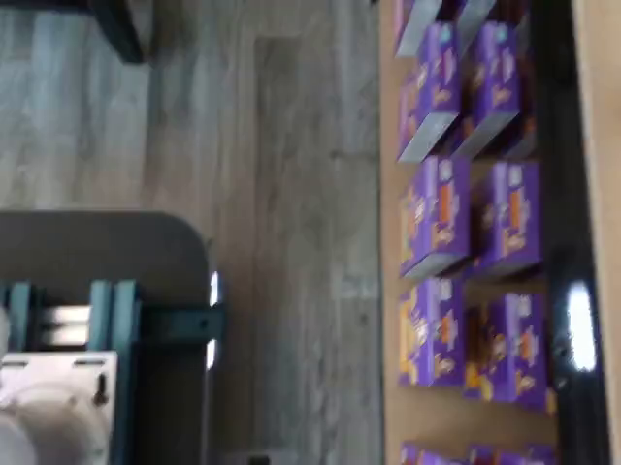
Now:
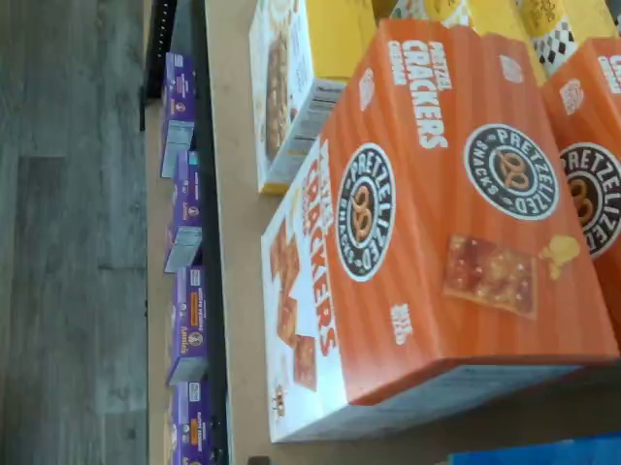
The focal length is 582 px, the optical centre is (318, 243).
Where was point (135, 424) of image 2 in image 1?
[367, 311]
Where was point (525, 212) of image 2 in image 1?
out of view
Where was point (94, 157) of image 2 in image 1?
[326, 37]
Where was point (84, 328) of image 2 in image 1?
[320, 215]
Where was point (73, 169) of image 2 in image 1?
[305, 50]
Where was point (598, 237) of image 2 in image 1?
out of view
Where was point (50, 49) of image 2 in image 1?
out of view
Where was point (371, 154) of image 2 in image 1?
out of view
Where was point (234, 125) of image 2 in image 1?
out of view
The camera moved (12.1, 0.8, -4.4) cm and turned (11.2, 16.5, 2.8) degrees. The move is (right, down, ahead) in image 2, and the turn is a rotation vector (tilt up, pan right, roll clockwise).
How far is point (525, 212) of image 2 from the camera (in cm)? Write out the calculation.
Same point in image 1: out of view, so can't triangulate
Estimated depth: about 21.1 cm
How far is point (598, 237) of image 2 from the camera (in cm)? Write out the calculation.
Same point in image 1: out of view, so can't triangulate
Estimated depth: about 27.0 cm
